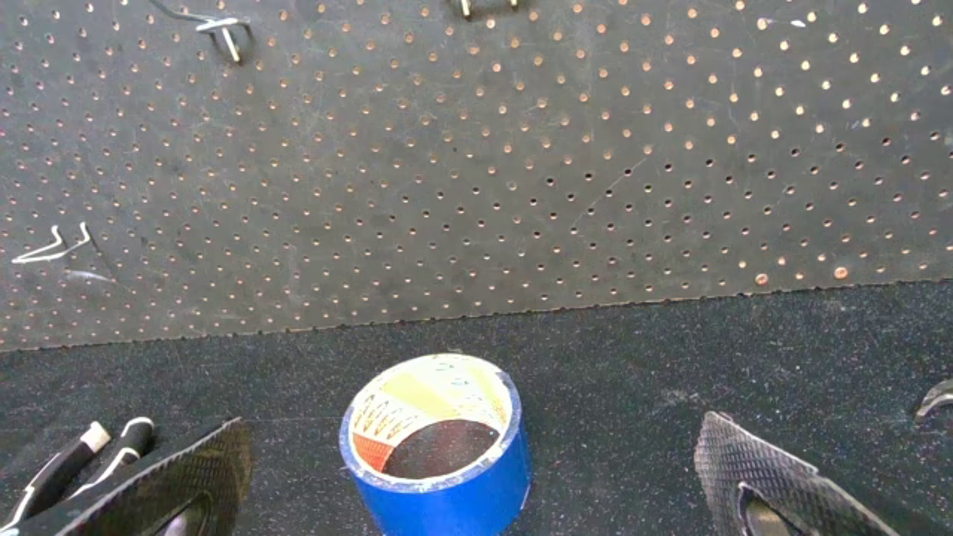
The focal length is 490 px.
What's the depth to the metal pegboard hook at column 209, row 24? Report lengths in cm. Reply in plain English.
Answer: Depth: 30.4 centimeters.
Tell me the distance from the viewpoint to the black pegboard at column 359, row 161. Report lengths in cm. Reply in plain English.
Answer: Its depth is about 34.1 centimeters.
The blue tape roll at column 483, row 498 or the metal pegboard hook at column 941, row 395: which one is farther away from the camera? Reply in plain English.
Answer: The more distant is the metal pegboard hook.
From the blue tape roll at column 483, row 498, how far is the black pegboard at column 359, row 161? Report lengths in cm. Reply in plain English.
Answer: Estimated: 23.3 centimeters.
